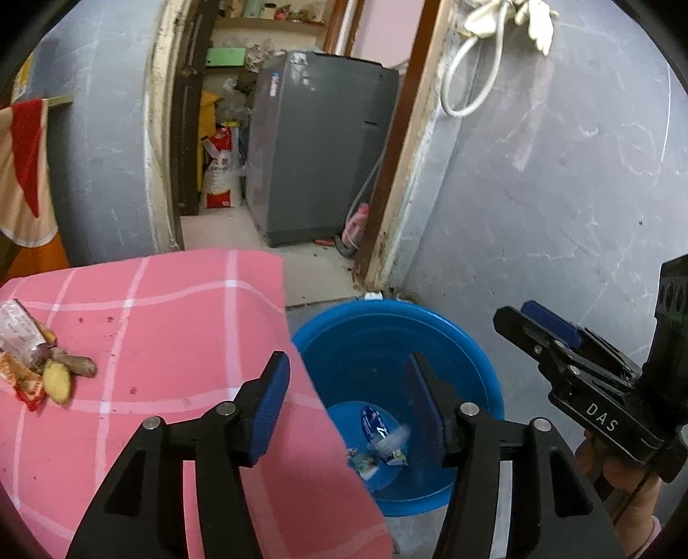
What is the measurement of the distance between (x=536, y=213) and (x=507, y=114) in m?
0.28

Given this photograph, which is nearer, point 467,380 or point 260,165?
point 467,380

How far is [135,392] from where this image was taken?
4.78 inches

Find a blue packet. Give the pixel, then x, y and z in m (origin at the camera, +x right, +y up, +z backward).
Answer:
(374, 424), at (0.056, -0.258, -0.456)

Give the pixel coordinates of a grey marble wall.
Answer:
(559, 172)

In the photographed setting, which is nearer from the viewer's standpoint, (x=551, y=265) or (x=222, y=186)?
(x=551, y=265)

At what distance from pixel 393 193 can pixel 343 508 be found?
81.7 centimetres

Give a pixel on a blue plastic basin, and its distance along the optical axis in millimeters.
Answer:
[482, 370], 288 millimeters

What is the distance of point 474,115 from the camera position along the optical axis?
0.58 metres

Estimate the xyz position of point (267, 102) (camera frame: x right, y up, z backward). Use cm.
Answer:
(-31.1, 74.0, -82.4)

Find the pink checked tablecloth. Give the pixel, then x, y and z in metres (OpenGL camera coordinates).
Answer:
(172, 327), at (-0.129, -0.029, -0.165)

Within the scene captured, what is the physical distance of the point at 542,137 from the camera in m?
0.42

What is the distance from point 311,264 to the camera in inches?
43.13

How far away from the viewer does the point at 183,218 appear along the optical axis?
1.20m

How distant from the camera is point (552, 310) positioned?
485 mm

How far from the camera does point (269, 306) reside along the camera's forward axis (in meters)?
0.22

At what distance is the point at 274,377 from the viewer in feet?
0.31

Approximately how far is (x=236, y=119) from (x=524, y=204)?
1.44m

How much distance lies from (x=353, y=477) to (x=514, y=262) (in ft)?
2.12

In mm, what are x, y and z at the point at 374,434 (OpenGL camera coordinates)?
(55, -276, -442)

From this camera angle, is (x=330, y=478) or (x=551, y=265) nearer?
(x=330, y=478)
